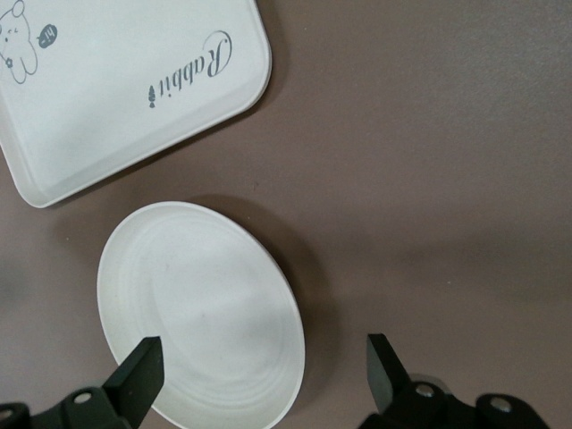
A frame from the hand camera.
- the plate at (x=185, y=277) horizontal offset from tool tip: left by 2.9 in
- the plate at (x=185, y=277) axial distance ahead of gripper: 5.1 in
